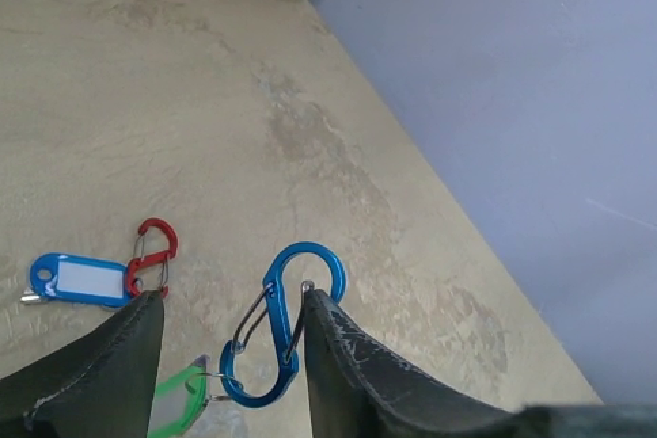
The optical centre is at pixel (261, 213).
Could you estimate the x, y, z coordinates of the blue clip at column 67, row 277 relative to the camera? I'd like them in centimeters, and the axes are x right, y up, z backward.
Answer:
(-8.6, -2.8, -23.3)
